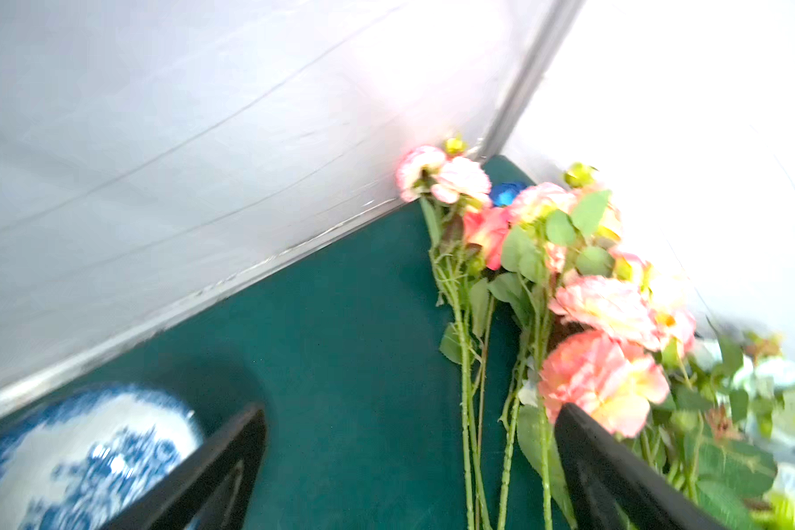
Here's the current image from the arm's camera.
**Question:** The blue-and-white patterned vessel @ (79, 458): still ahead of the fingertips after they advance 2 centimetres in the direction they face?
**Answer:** yes

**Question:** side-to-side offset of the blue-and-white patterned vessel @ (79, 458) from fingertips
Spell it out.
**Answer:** left by twenty centimetres

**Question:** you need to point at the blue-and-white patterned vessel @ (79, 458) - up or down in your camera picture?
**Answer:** down

